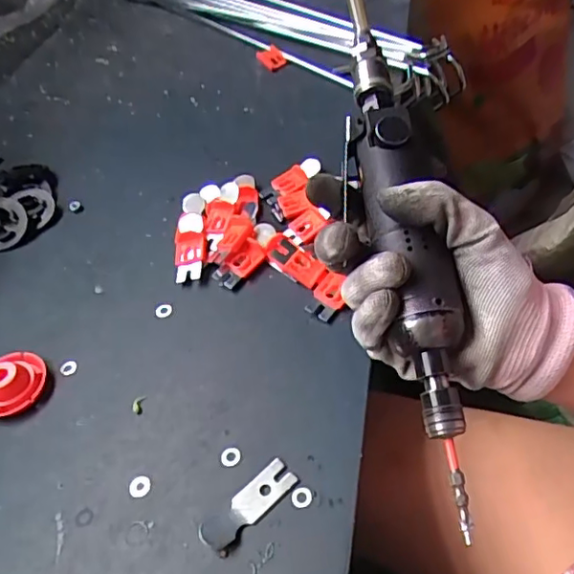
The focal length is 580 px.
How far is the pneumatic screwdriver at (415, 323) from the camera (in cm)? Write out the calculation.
Edge pixels: (406, 67), (467, 547)
Actual size across the view: about 24.7 cm
Size in pixels = sqrt((467 - 406)^2 + (547 - 67)^2) = 484 px
Depth = focal length * actual size / size in pixels = 580 * 24.7 / 484 = 29.6 cm
